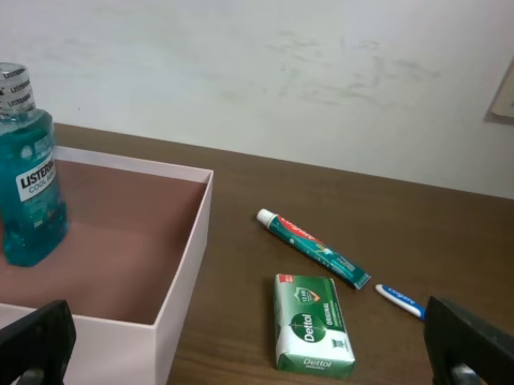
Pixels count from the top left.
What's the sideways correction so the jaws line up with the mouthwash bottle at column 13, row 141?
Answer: 176 millimeters to the left.
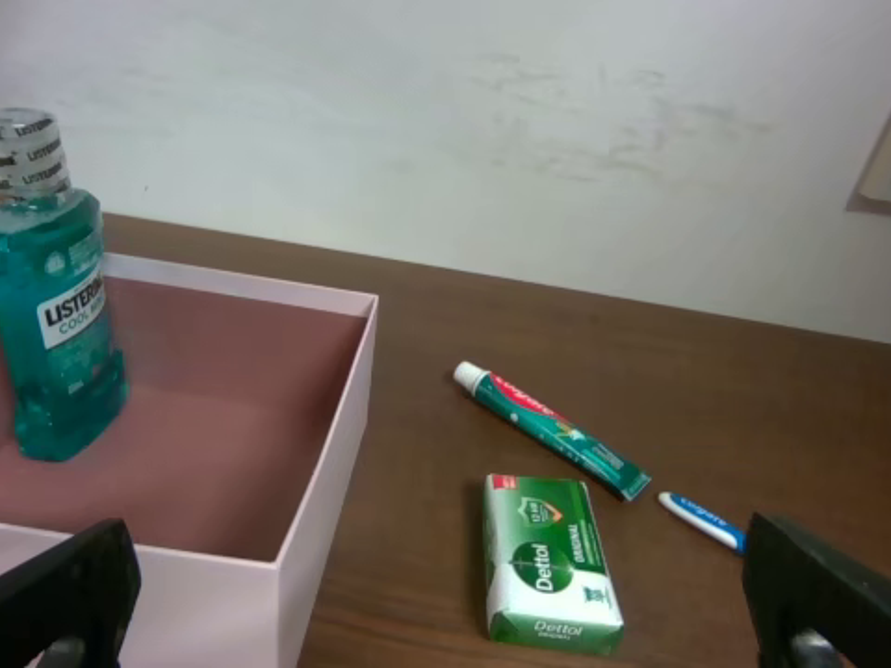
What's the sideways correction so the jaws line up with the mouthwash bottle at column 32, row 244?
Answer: 176 millimeters to the left.
